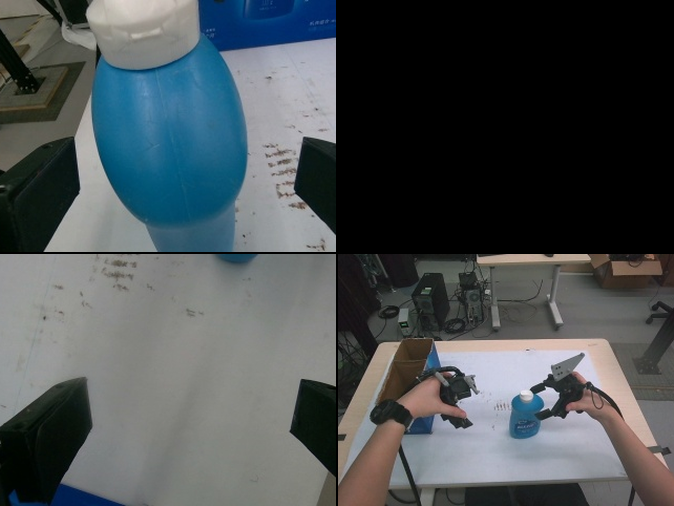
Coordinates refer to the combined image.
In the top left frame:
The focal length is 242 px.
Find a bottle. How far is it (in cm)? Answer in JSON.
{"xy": [169, 150], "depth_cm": 6.6}
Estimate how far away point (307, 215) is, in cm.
20.0
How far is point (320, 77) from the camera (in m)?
0.310
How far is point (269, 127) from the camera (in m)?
0.269
